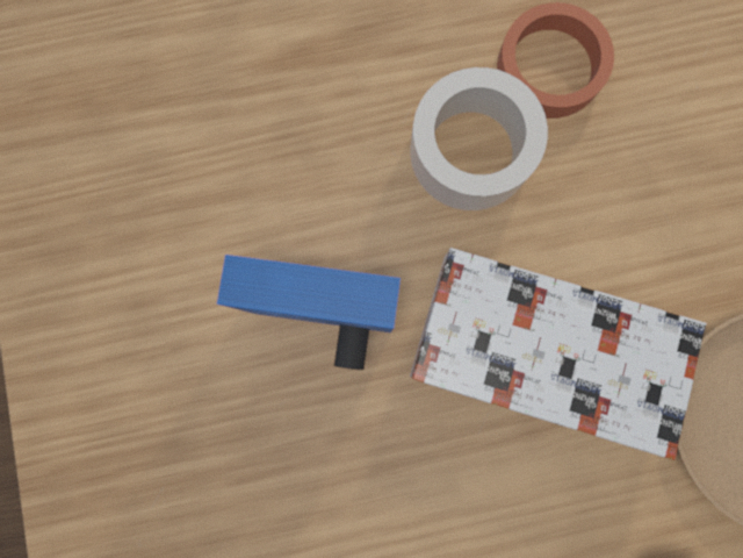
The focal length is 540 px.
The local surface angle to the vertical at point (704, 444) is 88 degrees.
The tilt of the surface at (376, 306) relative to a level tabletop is 0 degrees.
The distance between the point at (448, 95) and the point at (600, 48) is 6 in.
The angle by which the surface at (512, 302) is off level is 0 degrees.
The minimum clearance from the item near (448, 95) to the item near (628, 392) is 2 in.
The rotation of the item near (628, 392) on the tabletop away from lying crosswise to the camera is 17 degrees.
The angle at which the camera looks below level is 83 degrees.
